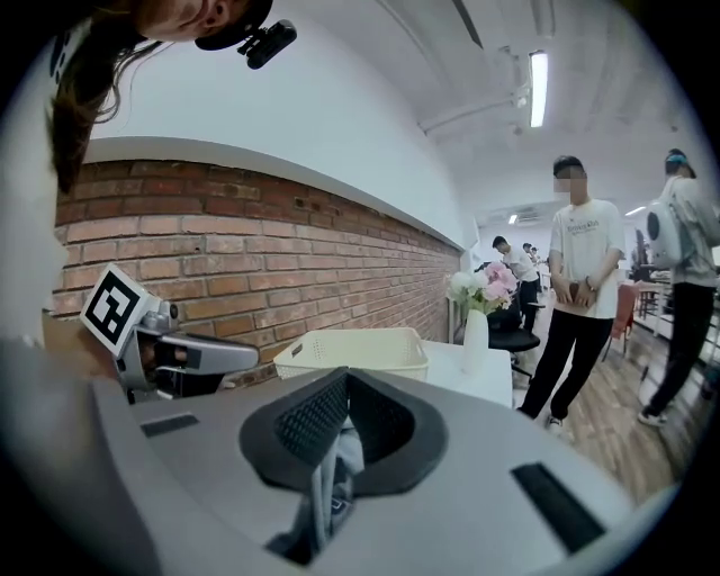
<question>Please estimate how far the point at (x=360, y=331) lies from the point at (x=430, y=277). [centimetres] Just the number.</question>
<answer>122.0</answer>
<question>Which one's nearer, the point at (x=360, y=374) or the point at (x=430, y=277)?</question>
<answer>point at (x=360, y=374)</answer>
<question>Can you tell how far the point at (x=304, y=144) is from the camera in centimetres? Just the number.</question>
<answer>43.5</answer>
